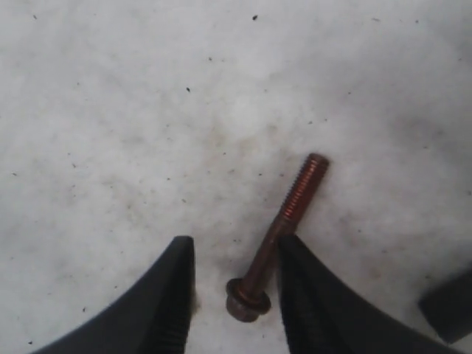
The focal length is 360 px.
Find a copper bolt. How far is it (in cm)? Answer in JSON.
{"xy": [287, 218], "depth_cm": 14.4}
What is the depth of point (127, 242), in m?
0.166
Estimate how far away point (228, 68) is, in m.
0.141
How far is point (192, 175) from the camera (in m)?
0.154
